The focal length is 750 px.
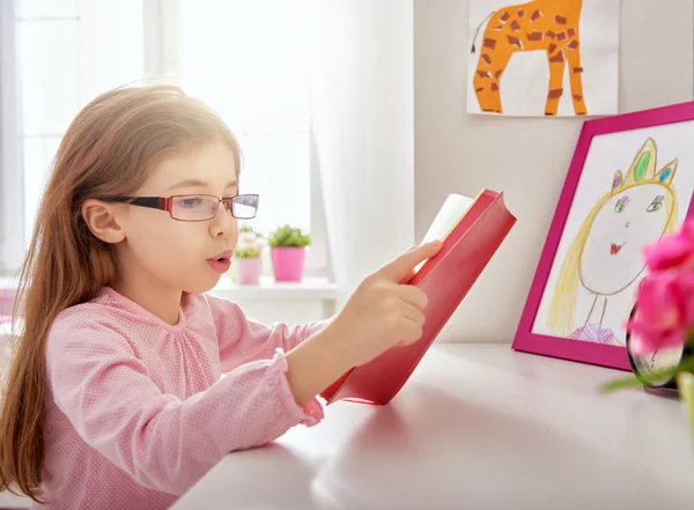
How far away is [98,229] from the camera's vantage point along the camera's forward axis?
3.20 feet

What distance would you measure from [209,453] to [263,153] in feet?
5.93

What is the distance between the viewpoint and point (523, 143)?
1307mm

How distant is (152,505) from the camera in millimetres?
913

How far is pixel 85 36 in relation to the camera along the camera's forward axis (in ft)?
7.50

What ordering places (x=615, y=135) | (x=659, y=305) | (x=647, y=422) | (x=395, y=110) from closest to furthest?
1. (x=659, y=305)
2. (x=647, y=422)
3. (x=615, y=135)
4. (x=395, y=110)

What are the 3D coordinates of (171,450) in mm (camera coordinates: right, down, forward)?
(-156, 174, 671)

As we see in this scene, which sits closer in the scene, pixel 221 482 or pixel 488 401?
pixel 221 482

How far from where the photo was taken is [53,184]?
100 centimetres

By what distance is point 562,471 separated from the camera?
57 cm

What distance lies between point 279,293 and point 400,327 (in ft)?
5.05

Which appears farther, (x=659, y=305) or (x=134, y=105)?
(x=134, y=105)

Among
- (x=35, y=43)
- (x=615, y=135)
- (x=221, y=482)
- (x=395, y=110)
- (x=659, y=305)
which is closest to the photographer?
(x=659, y=305)

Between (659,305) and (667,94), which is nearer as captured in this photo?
(659,305)

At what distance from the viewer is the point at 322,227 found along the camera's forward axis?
239 cm

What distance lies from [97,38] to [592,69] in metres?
1.58

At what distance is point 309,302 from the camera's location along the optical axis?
7.24 feet

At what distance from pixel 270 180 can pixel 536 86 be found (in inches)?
49.5

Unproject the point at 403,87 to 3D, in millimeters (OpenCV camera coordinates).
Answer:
(125, -372, 1673)

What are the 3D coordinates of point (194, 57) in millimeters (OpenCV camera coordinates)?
(-463, -602, 2293)

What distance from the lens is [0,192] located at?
2.44 metres

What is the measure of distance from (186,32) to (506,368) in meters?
1.63

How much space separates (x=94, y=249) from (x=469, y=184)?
25.6 inches
